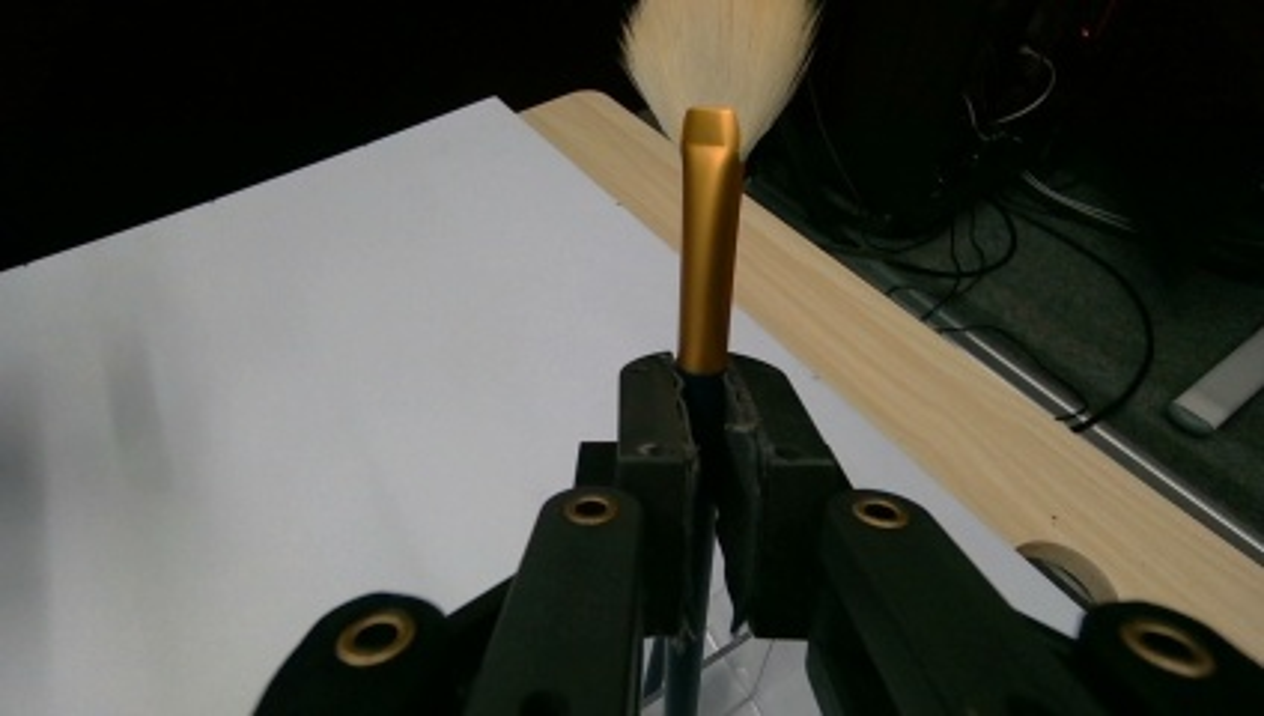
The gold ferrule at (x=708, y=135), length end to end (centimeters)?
~3.6 centimeters
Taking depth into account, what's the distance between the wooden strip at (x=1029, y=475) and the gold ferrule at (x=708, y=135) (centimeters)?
~33.6 centimeters
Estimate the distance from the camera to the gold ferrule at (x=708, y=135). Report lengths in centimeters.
~8.2 centimeters
